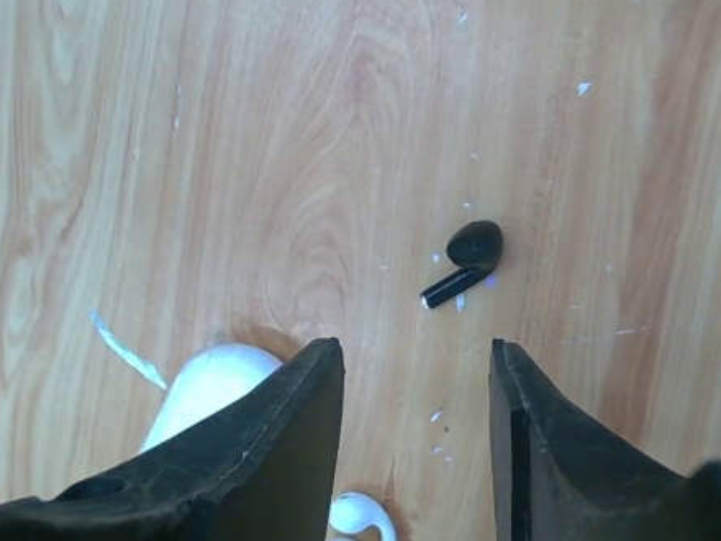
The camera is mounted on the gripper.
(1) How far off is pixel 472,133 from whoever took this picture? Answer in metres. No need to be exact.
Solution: Approx. 0.21 m.
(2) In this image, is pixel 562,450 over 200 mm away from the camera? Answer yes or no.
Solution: No.
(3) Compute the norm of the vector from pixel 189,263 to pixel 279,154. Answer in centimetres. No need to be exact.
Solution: Approx. 4 cm.
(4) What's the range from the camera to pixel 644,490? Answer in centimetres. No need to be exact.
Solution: Approx. 7 cm.
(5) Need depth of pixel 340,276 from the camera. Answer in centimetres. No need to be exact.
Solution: Approx. 22 cm.
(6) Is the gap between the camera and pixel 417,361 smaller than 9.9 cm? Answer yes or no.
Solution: No.
